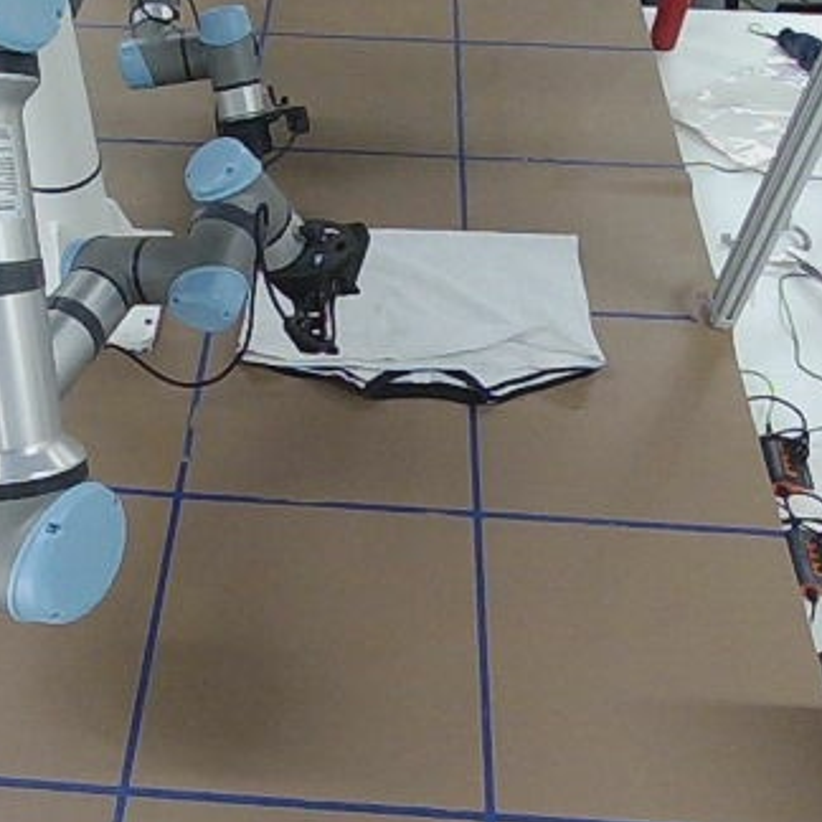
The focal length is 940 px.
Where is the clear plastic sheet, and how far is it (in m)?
(747, 102), 1.973 m
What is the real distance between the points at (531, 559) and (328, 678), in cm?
31.2
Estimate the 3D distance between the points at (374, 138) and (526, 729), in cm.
117.3
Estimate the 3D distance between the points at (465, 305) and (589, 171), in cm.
44.8
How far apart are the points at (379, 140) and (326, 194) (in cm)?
19.6
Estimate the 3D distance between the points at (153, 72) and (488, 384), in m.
0.735
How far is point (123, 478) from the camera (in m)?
1.267
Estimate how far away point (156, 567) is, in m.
1.191
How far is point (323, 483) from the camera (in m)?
1.267
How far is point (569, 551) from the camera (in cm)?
120.5
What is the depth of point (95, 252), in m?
1.019
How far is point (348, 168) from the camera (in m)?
1.682
